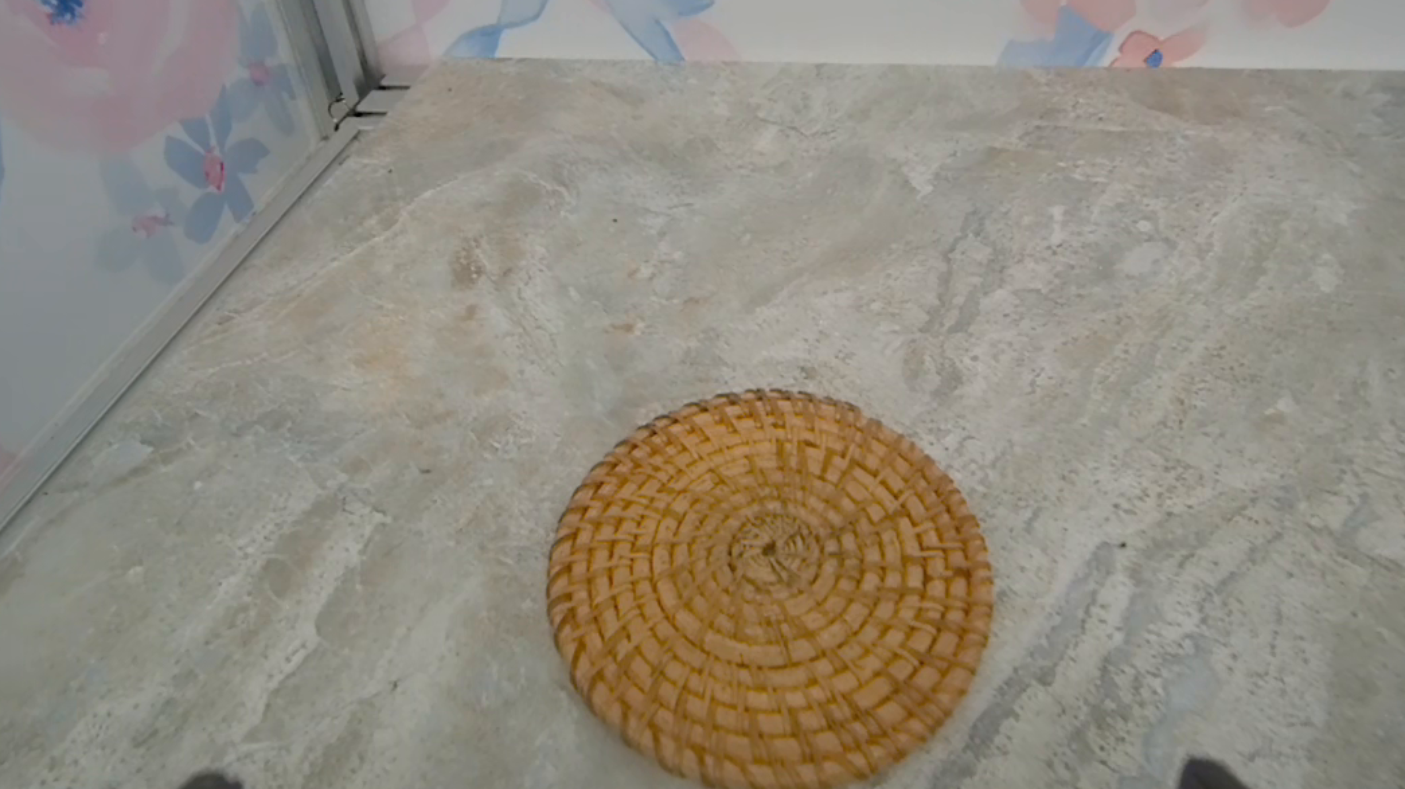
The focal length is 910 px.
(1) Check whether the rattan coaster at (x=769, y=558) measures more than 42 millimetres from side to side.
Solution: yes
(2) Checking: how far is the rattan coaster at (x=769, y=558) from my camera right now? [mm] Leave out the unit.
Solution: 218
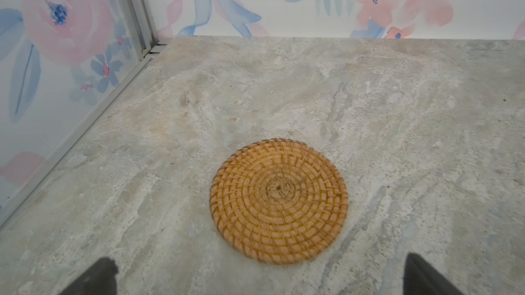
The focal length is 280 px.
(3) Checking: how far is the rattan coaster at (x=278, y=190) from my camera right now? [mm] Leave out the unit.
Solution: 218
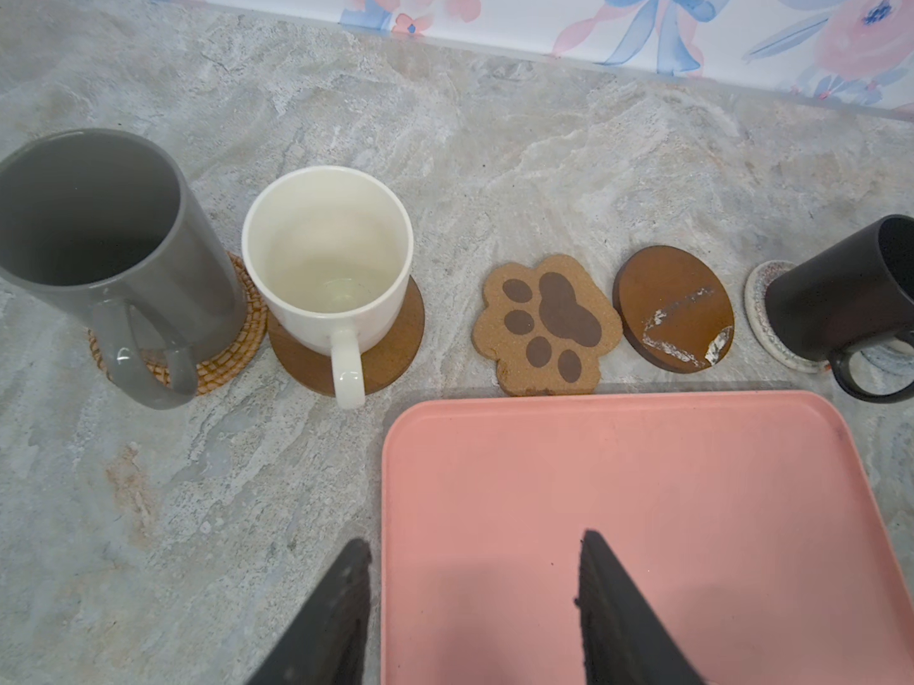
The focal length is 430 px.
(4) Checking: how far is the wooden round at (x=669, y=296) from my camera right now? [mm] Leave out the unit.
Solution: 356
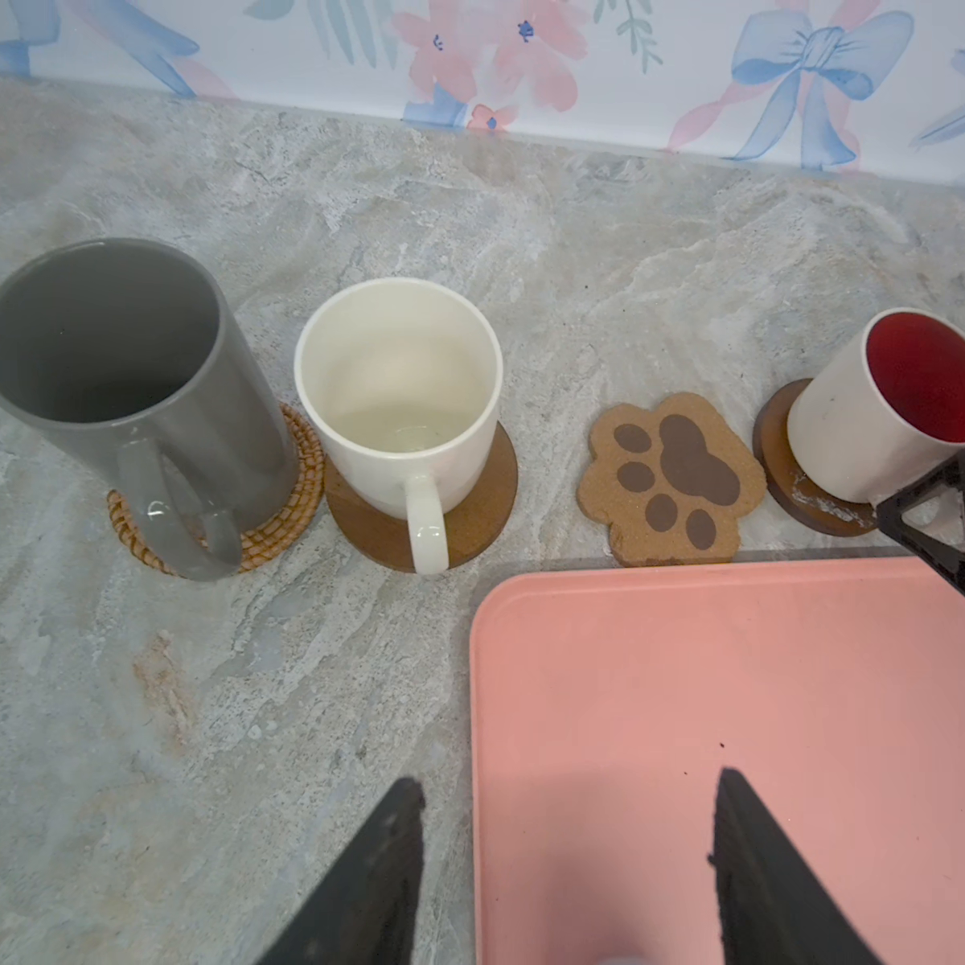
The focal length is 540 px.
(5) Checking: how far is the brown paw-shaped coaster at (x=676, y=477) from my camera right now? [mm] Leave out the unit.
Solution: 338
